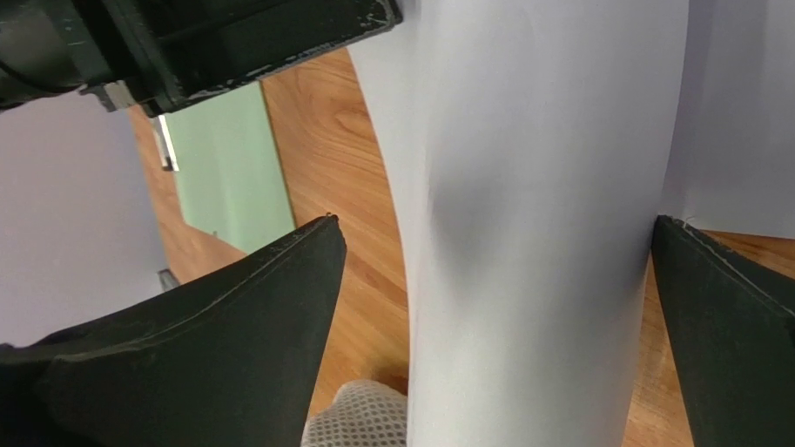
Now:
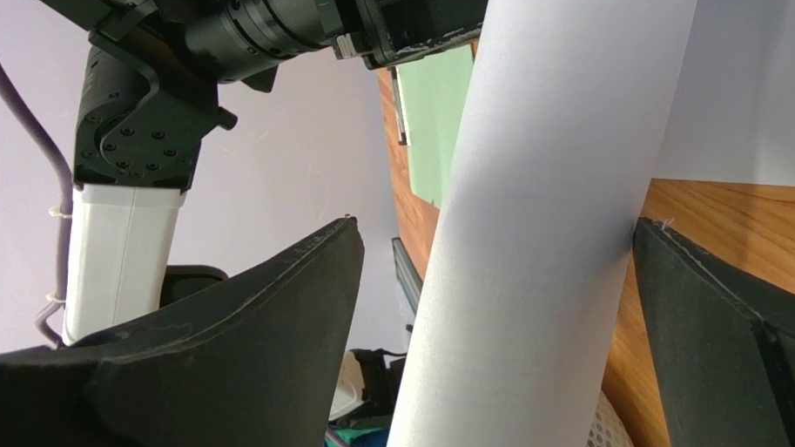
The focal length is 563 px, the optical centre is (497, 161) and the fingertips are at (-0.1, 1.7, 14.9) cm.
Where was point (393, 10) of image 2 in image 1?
[176, 48]
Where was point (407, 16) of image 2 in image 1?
[195, 53]
